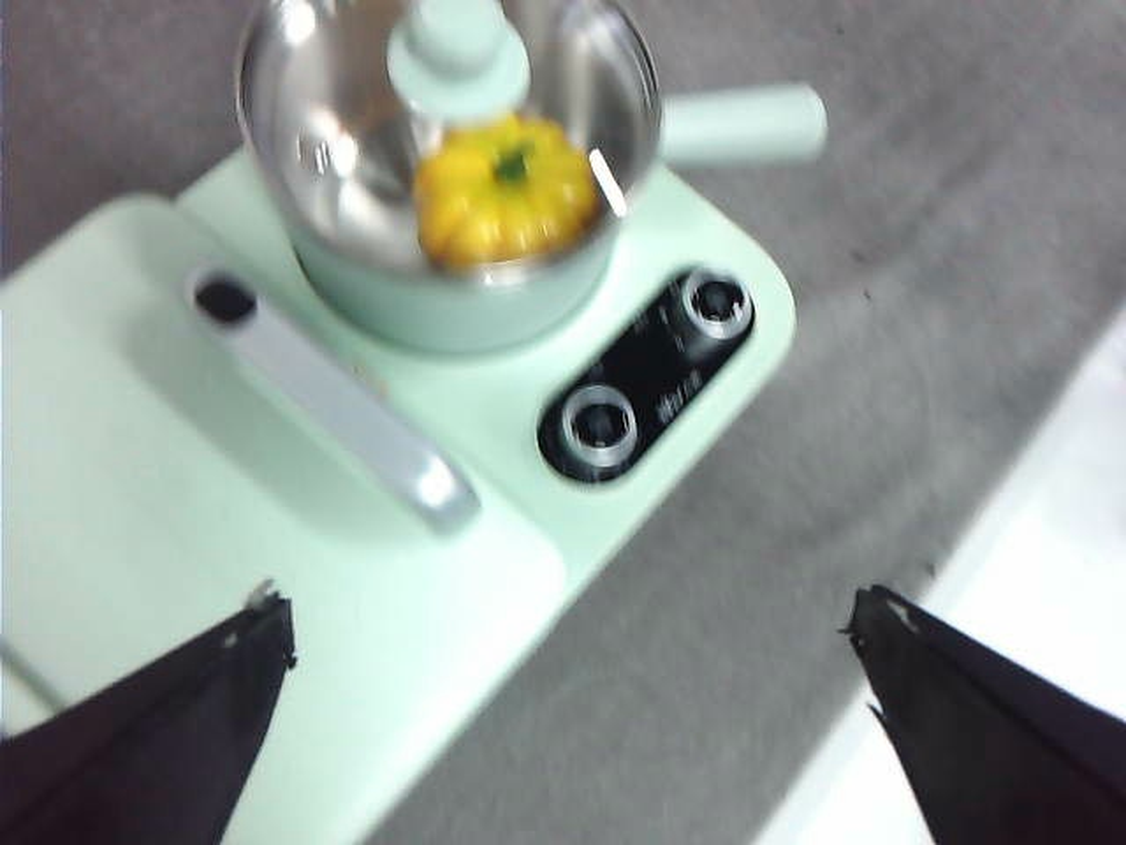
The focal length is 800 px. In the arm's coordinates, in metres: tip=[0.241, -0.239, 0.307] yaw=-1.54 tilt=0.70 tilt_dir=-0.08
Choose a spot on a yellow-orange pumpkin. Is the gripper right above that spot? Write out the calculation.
Yellow-orange pumpkin: at (505, 185)
Going straight down, the gripper lands at: (529, 677)
Gap right in the picture ≈ -0.015 m
Gap up in the picture ≈ 0.187 m
Picture right, in the arm's axes = (cos(yaw), sin(yaw)) = (cos(-1.54), sin(-1.54)) = (0.031, -1.000)
Picture up, in the arm's axes = (-sin(yaw), cos(yaw)) = (1.000, 0.031)
Move = gap right × picture right + gap up × picture up = -0.015 × (0.031, -1.000) + 0.187 × (1.000, 0.031) = (0.187, 0.021) m
Goal = tip + move = (0.241, -0.239) + (0.187, 0.021) = (0.428, -0.218) m
Length of the move = √(0.187² + 0.021²) = 0.188 m
Lined up (within 0.02 m)? 0.188 ≥ 0.02, so no
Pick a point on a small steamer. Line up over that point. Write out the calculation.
Small steamer: at (438, 289)
Going straight down, the gripper lands at: (529, 677)
Gap right in the picture ≈ -0.037 m
Gap up in the picture ≈ 0.128 m
Picture right, in the arm's axes = (cos(yaw), sin(yaw)) = (cos(-1.54), sin(-1.54)) = (0.031, -1.000)
Picture up, in the arm's axes = (-sin(yaw), cos(yaw)) = (1.000, 0.031)
Move = gap right × picture right + gap up × picture up = -0.037 × (0.031, -1.000) + 0.128 × (1.000, 0.031) = (0.127, 0.041) m
Goal = tip + move = (0.241, -0.239) + (0.127, 0.041) = (0.368, -0.198) m
Length of the move = √(0.127² + 0.041²) = 0.133 m
Already lined up (within 0.02 m)? 0.133 ≥ 0.02, so no
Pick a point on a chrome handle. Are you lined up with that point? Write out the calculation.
Chrome handle: at (343, 414)
Going straight down, the gripper lands at: (529, 677)
Gap right in the picture ≈ -0.070 m
Gap up in the picture ≈ 0.085 m
Picture right, in the arm's axes = (cos(yaw), sin(yaw)) = (cos(-1.54), sin(-1.54)) = (0.031, -1.000)
Picture up, in the arm's axes = (-sin(yaw), cos(yaw)) = (1.000, 0.031)
Move = gap right × picture right + gap up × picture up = -0.070 × (0.031, -1.000) + 0.085 × (1.000, 0.031) = (0.083, 0.073) m
Goal = tip + move = (0.241, -0.239) + (0.083, 0.073) = (0.324, -0.166) m
Length of the move = √(0.083² + 0.073²) = 0.111 m
Lined up (within 0.02 m)? 0.111 ≥ 0.02, so no
